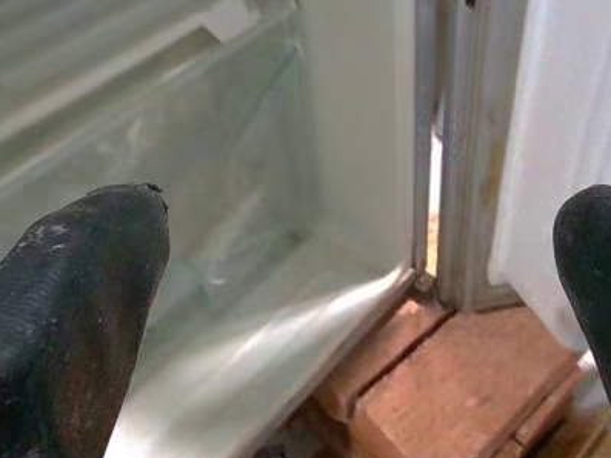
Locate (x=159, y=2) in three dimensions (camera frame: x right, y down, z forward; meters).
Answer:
(-0.083, -0.129, 0.346)

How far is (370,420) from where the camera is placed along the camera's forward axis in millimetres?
484

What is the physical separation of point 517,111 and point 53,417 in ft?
1.097

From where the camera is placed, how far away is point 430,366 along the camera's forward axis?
1.609 ft

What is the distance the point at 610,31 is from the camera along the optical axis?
26.4 centimetres

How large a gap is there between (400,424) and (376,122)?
8.91 inches

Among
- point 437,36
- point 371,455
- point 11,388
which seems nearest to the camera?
point 11,388

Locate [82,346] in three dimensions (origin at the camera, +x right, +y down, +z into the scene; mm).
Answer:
(-25, 13, 70)

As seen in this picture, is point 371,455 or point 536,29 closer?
point 536,29

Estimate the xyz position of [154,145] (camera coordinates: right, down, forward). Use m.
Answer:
(-0.084, -0.047, 0.347)

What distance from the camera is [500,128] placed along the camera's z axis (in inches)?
14.47

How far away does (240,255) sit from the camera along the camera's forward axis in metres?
0.472

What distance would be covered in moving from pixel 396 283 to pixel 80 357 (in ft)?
1.378

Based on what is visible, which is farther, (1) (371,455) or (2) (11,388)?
(1) (371,455)

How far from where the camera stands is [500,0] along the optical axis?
30.6cm

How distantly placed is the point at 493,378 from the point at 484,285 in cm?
7.2

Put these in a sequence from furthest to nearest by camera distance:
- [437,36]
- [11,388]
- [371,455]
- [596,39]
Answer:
[371,455]
[437,36]
[596,39]
[11,388]

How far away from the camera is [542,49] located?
0.313m

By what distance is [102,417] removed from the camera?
0.078 meters

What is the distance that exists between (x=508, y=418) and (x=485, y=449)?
0.028m

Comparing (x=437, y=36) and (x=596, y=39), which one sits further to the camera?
(x=437, y=36)

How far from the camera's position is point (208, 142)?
1.249 feet

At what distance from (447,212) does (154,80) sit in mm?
230
